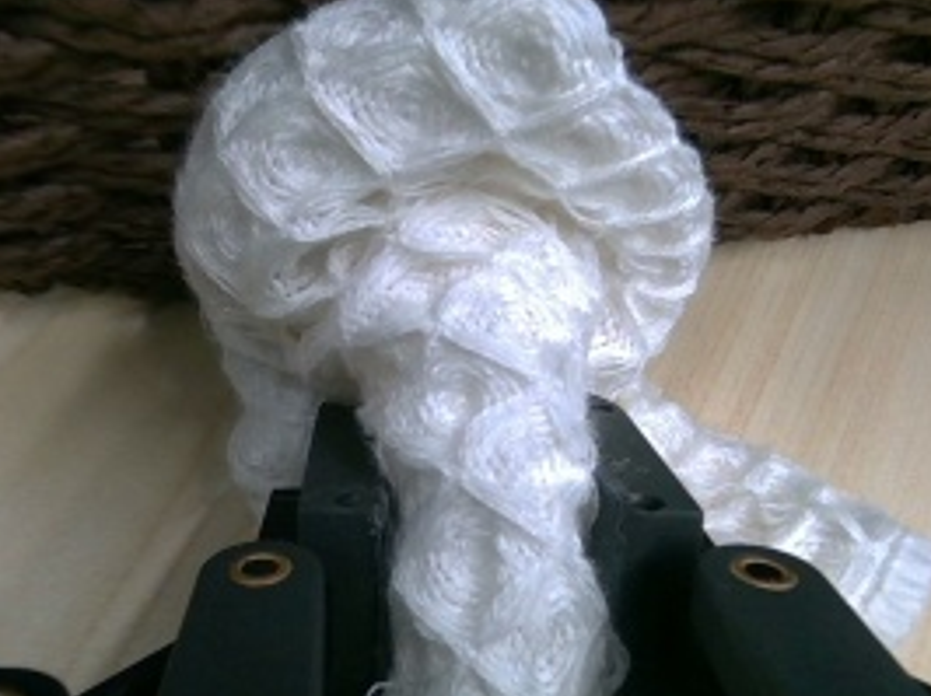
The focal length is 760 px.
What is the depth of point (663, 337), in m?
0.096
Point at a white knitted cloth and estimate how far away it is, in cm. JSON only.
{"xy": [446, 204], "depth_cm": 7.8}
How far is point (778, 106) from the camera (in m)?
0.122
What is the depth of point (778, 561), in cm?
7.1
